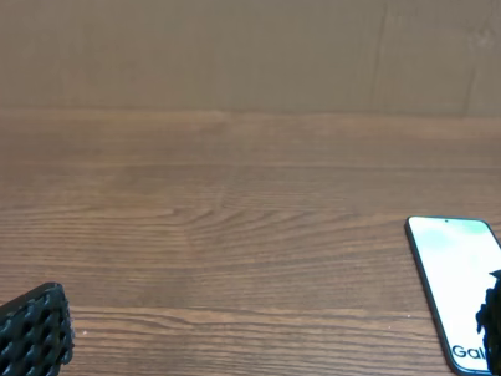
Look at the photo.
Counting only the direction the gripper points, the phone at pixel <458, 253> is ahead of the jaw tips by 20.2 cm.
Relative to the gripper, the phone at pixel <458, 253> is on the right.
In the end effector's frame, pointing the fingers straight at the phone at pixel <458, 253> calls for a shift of 16.4 cm to the right and 14.8 cm down.
